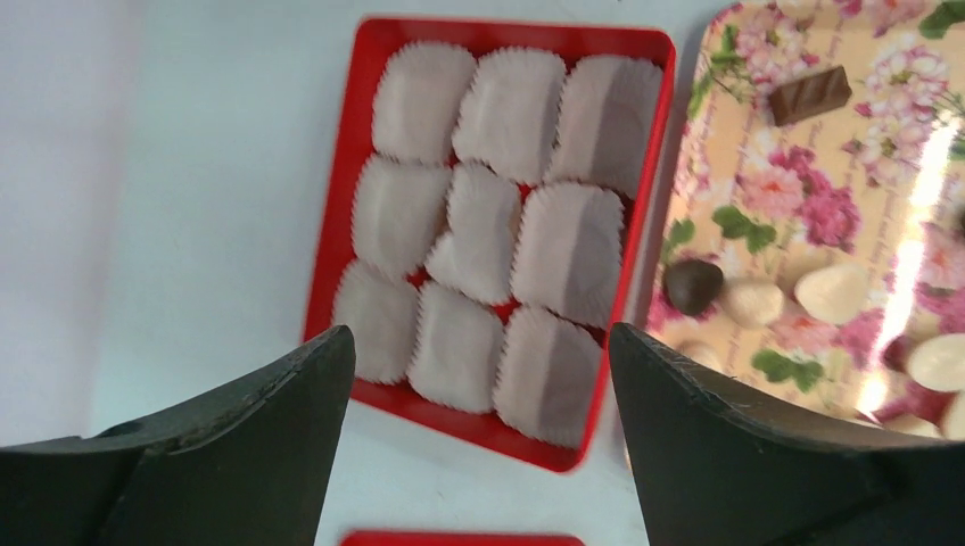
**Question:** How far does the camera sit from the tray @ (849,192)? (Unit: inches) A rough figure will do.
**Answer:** 11

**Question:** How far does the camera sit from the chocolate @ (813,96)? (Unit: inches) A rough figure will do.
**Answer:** 11

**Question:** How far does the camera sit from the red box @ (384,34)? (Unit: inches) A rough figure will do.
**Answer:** 13

